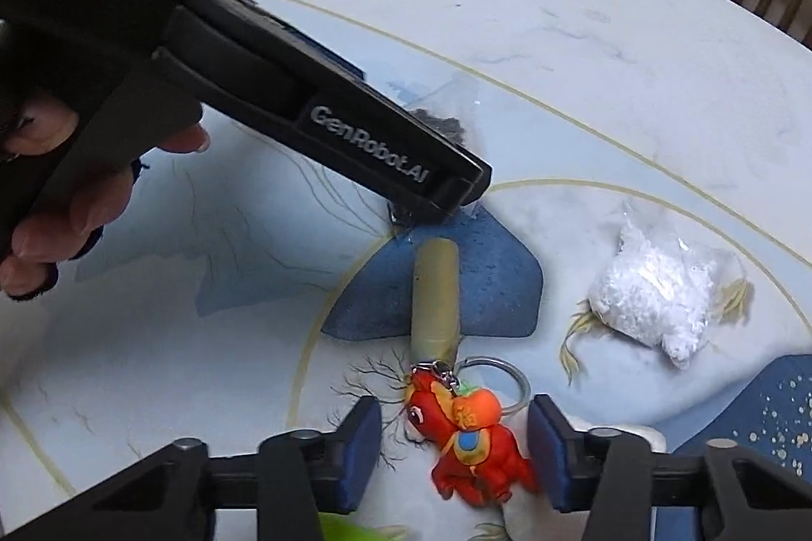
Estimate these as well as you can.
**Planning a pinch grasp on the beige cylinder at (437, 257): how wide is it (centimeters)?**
approx. 1.7 cm

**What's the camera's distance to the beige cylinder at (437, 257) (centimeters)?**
approx. 20.0 cm

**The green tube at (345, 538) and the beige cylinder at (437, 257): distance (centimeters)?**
approx. 10.5 cm

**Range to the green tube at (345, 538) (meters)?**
approx. 0.149 m

